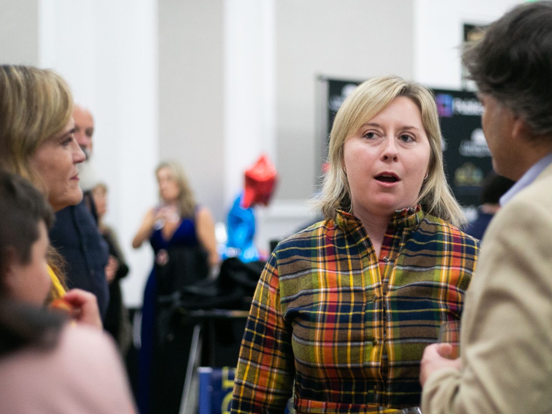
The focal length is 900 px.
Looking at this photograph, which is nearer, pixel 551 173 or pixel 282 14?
pixel 551 173

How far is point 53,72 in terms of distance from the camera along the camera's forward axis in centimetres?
204

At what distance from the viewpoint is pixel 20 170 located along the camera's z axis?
1.91m

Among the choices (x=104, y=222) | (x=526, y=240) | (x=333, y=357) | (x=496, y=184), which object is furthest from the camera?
(x=104, y=222)

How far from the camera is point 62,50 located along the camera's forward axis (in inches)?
316

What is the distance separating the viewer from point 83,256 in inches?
89.6

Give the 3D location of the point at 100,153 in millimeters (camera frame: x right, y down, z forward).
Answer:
(-1594, -485, 8172)

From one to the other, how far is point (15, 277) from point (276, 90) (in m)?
7.97

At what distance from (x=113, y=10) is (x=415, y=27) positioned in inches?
137

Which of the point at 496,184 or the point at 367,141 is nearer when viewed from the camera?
the point at 367,141

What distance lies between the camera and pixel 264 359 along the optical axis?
74.2 inches

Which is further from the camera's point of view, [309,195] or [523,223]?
[309,195]

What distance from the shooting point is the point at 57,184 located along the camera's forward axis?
77.8 inches

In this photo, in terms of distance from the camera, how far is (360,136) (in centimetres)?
202

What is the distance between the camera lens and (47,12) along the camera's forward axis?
787 centimetres

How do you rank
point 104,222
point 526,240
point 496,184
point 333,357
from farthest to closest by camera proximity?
point 104,222, point 496,184, point 333,357, point 526,240

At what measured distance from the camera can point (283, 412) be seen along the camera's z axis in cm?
193

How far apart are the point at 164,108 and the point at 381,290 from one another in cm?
665

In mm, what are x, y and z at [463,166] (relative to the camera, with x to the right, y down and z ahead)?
(1917, -410, 9127)

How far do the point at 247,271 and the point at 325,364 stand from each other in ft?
9.66

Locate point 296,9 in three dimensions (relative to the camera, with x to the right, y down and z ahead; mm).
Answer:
(210, -2000, 9127)

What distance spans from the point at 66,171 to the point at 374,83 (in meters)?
0.71

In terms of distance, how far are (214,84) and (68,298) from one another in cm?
711
